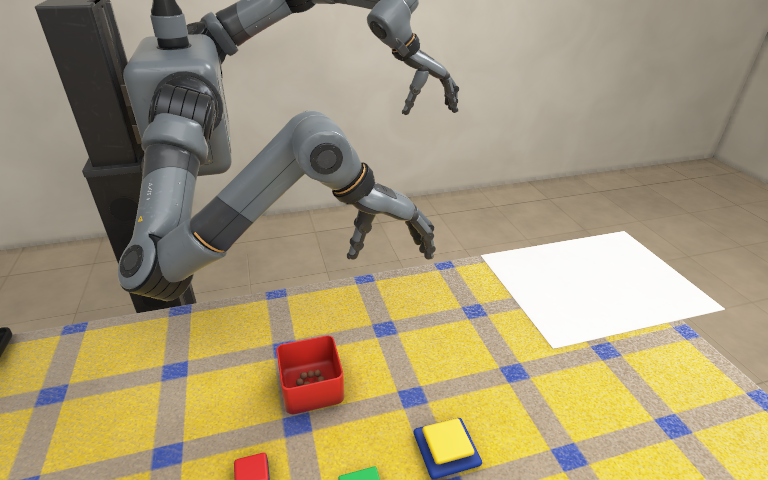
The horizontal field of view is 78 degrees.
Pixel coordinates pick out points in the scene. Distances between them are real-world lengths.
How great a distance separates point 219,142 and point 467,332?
2.098ft

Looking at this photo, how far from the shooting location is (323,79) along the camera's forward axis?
2.361 m

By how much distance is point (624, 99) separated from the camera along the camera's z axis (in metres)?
2.951

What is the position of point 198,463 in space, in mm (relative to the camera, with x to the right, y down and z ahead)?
(-264, 318, 674)

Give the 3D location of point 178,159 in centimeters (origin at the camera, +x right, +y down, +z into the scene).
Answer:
(-34.9, -13.7, 80.3)

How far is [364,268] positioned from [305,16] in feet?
3.952

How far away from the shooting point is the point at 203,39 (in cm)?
106.4

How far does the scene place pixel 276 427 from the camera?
72.4cm

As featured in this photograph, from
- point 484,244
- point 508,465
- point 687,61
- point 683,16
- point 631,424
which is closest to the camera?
point 508,465

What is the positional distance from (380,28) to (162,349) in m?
0.758

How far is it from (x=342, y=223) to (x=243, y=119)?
2.441ft

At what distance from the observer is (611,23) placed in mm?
2641

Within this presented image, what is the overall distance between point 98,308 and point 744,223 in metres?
3.373

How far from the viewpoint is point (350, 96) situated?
2447mm

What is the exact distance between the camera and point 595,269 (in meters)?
1.061

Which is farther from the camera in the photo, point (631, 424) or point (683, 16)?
point (683, 16)

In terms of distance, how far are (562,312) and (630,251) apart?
313mm

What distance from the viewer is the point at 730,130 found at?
3.299 meters

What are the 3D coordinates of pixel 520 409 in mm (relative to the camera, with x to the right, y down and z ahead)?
(218, 271, 757)

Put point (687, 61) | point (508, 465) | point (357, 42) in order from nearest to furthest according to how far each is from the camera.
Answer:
point (508, 465) → point (357, 42) → point (687, 61)

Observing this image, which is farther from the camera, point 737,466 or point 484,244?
point 484,244

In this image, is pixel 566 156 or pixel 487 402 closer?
pixel 487 402

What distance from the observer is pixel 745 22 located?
2.892 meters
